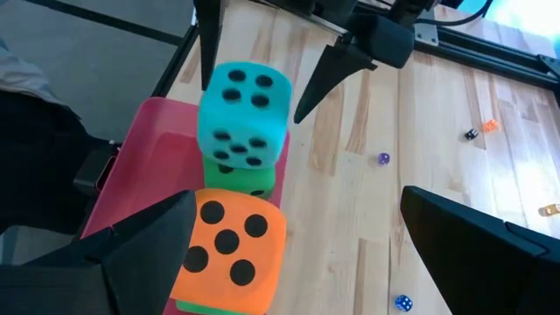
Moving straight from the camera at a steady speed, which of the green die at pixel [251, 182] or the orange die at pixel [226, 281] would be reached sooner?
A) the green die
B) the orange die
B
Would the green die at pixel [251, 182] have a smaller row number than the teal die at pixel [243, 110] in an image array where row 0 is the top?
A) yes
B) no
B
